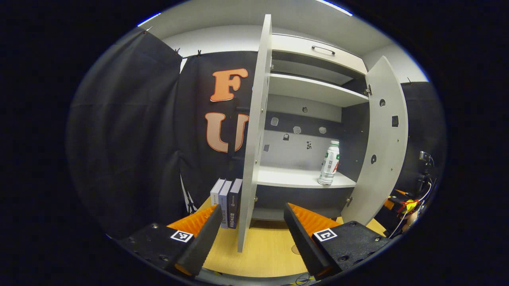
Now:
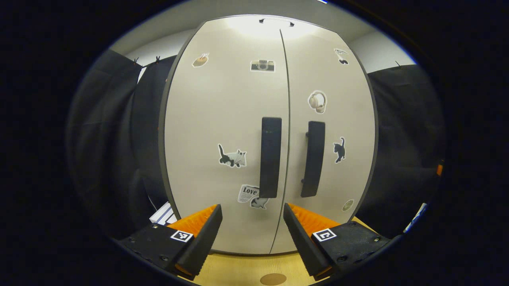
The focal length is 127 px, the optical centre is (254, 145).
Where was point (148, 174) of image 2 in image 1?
[187, 157]
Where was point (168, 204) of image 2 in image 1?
[220, 181]
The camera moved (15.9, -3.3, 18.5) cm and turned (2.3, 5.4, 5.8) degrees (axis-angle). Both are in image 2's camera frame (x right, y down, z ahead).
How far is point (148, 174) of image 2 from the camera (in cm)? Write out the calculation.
In image 1: (187, 157)
Lens distortion: too large to triangulate
Depth by eye ≈ 64.5 cm
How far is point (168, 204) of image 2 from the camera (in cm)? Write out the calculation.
In image 1: (220, 181)
Lens distortion: too large to triangulate
Depth by eye ≈ 38.1 cm
